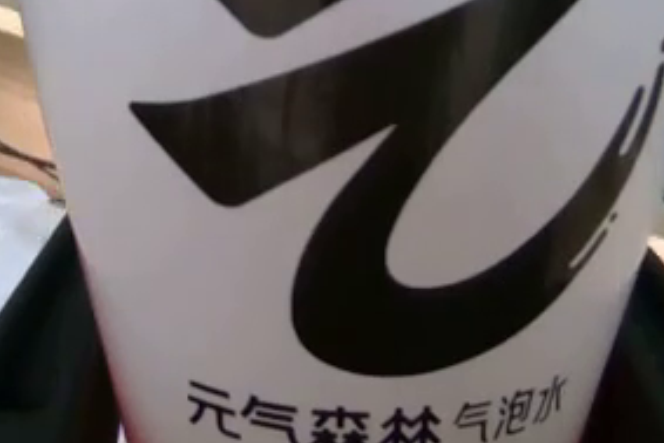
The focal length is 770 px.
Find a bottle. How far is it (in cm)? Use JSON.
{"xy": [378, 139], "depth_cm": 5.9}
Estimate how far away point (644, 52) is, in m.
0.06
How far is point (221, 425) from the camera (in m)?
0.07
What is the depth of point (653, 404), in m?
0.08
